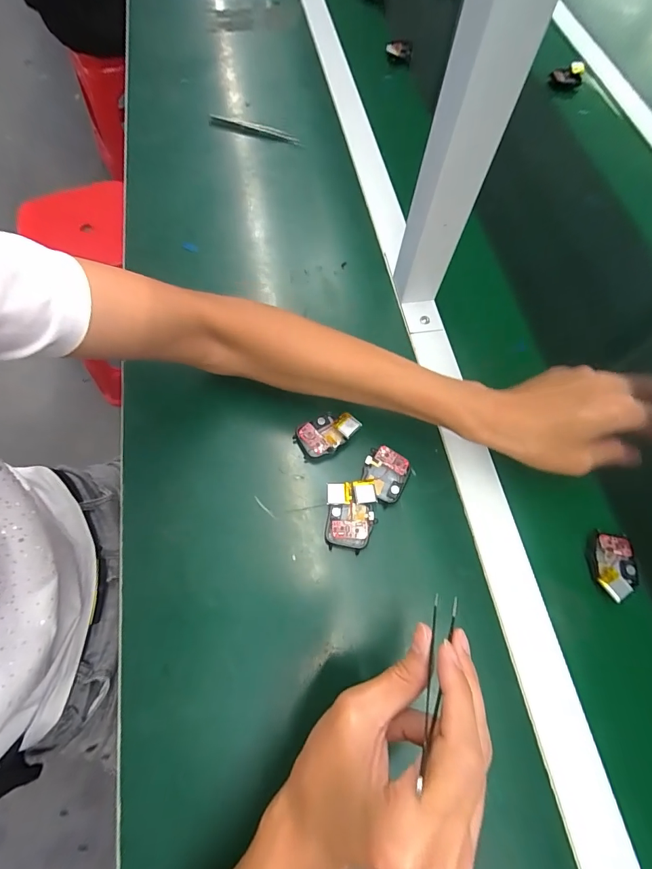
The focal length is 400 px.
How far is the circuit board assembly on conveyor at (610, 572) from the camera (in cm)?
33.7
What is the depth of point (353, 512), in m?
0.336
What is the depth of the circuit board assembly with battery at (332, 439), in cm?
37.0
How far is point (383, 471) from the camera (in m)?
0.346
